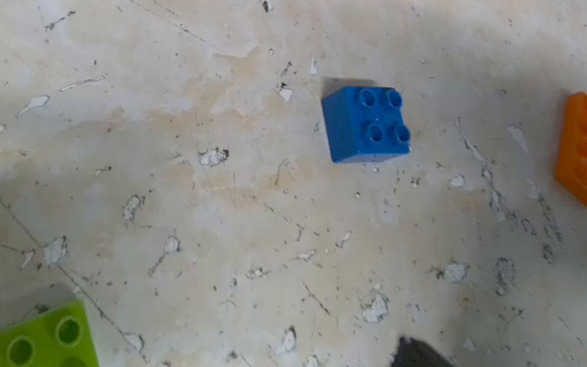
Input: How far would I have to move to get from the surface at (x=343, y=42) to the surface at (x=238, y=18) in a straight line, in centimeters?
Output: about 6.5 centimetres
Input: how far is it the surface at (x=368, y=177) to the surface at (x=564, y=1)
[centimeters]
Output: about 24.5 centimetres
Input: Say whether the surface at (x=310, y=37) is located less than 50 centimetres from the camera that shot this. Answer yes or no.
Output: yes
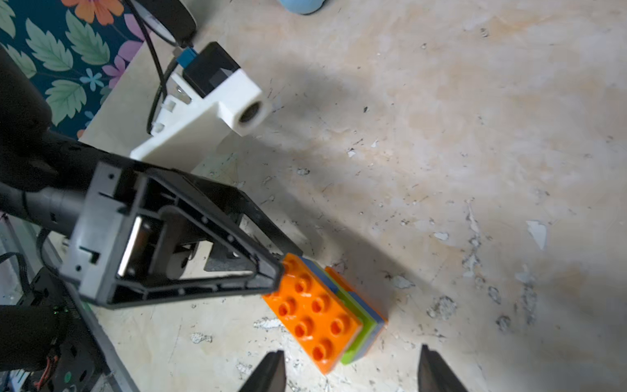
Input: How far would I have to move to get from the surface at (x=201, y=16) to the surface at (x=401, y=105) in a straight line, in centimeters?
Output: about 39.5 centimetres
Input: how far is it the surface at (x=164, y=335) to the surface at (x=46, y=130)
[centimeters]
Output: about 20.5 centimetres
Input: Say whether the surface at (x=98, y=47) is located less than 24 centimetres from the camera that shot this. Answer yes or no.
Output: no
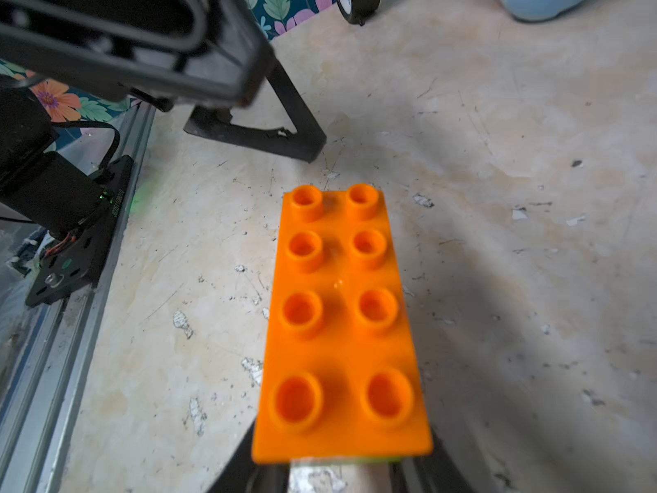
Input: How far would I have to move to get from the surface at (x=154, y=452) to the surface at (x=38, y=147) in a straight line, in centimeters?
Output: about 29.5 centimetres
Input: how far is it the surface at (x=434, y=334) to the surface at (x=636, y=279)
[centimeters]
Output: about 8.4 centimetres
Input: Say whether the surface at (x=636, y=279) is located less than 7 centimetres from the camera that shot this. Answer yes or no.
Output: no
